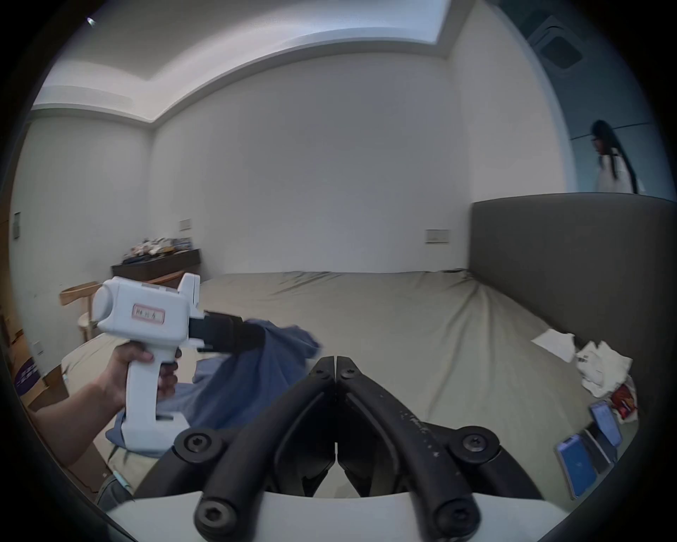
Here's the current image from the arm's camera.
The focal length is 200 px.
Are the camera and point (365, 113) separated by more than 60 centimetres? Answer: Yep.
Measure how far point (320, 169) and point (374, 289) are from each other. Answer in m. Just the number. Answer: 0.905
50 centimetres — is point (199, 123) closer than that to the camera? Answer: Nope.
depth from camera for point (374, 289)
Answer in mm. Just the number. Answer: 1056
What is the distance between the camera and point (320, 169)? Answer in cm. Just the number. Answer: 128.7
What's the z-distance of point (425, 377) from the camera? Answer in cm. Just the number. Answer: 41.6
